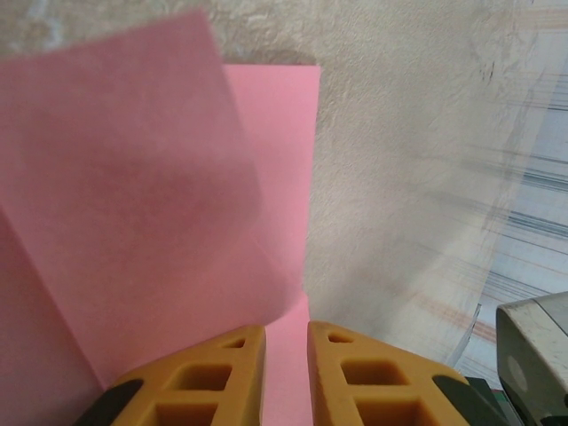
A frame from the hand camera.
> I'd like to know the distance between the point at (x=100, y=314) and the pink paper sheet seen at (x=133, y=203). I need it in meters.
Around 0.020m.
> Tell me how far into the scene the point at (x=66, y=410) sits, measured from the camera. I need it in meters.
Around 0.059m.
> The point at (x=548, y=369) is further than the pink paper sheet seen at (x=133, y=203) by how much (meters)?
Around 0.030m.
> Tell me: the point at (x=177, y=400) or the point at (x=247, y=233), which is nearer the camera?
The point at (x=177, y=400).
> Depth reading at the point at (x=100, y=314) (meters)?
Around 0.059m.
> how far away is the point at (x=442, y=371) from the camera in this shot
I need it in meters.
Around 0.065m.
> Estimate the distance from the camera to the point at (x=141, y=323). I need it in meters.
Around 0.066m.
> Kindly provide the distance between the point at (x=66, y=410) and the point at (x=548, y=369). I need it in meters.
Around 0.110m.
